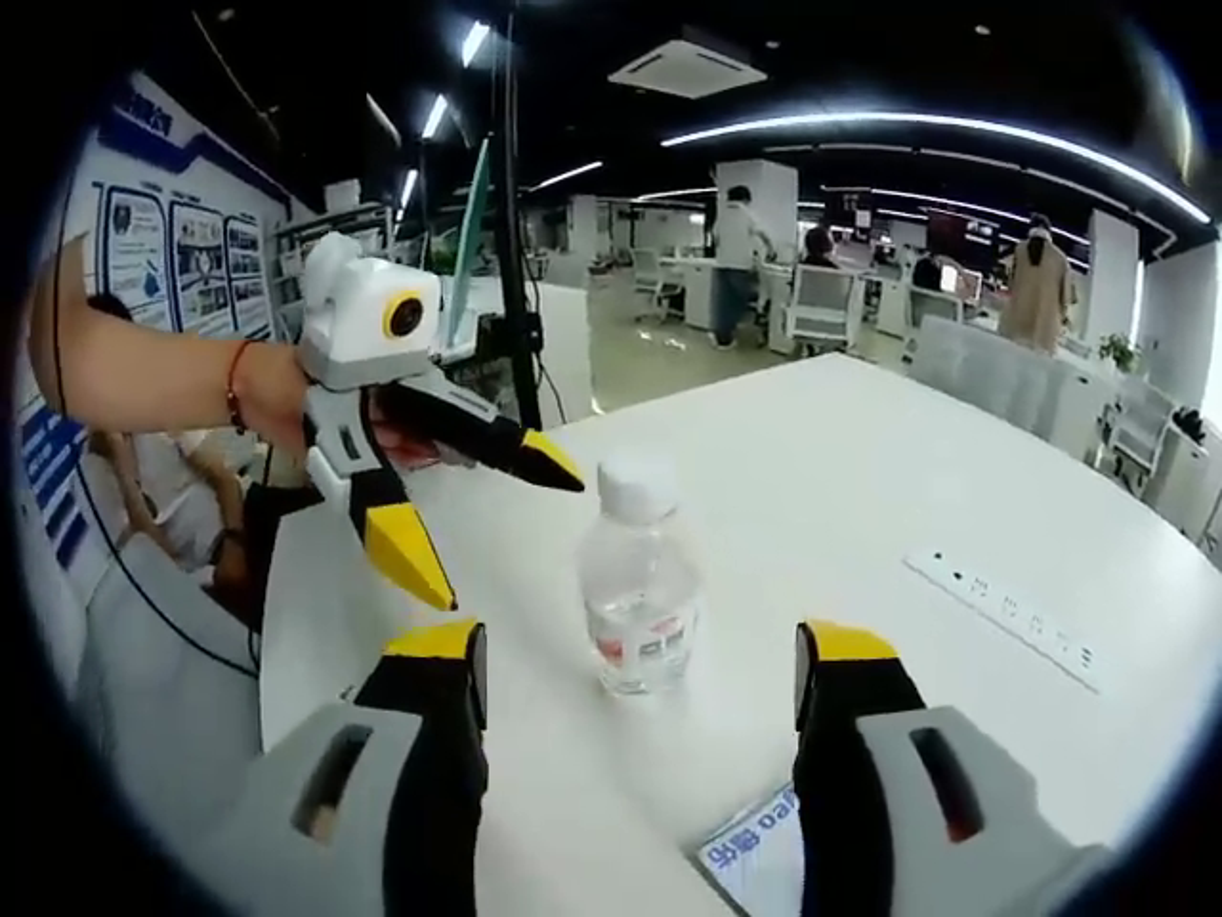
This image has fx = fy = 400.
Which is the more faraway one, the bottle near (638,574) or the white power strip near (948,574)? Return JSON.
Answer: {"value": "white power strip"}
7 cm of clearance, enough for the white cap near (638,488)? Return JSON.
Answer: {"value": true}
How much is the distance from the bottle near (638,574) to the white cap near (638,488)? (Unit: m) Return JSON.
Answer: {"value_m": 0.040}
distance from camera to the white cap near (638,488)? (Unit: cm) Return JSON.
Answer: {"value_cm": 14.5}
